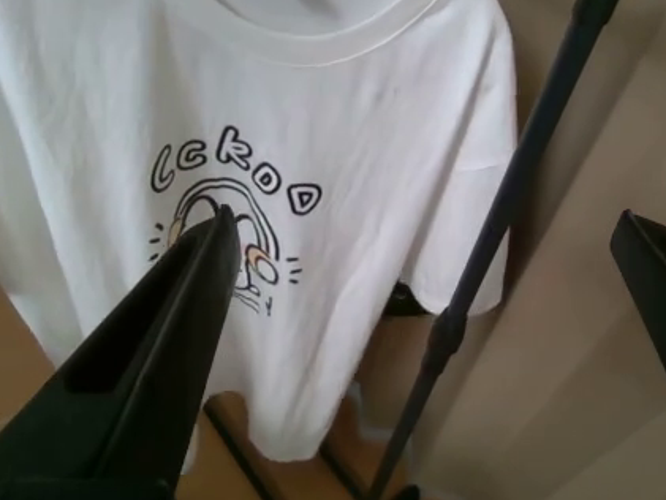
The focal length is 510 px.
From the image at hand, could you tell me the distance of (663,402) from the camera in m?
0.575

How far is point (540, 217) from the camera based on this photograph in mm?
618

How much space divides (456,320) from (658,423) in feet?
1.155

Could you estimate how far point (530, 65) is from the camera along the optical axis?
0.536 meters

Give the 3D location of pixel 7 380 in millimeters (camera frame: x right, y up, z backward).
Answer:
(-706, -286, -1183)

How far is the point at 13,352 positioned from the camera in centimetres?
122.9

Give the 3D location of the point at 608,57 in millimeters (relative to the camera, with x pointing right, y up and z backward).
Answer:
(268, 187, -465)

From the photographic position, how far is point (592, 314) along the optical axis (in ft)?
2.029

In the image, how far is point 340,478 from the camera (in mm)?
1141

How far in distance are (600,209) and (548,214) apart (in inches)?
2.85

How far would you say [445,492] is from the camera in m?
1.135

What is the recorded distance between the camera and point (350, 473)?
1.140m

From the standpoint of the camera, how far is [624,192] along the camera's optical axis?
0.508m

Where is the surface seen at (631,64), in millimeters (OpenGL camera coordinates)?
(283, 176, -449)

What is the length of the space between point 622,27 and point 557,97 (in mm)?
214
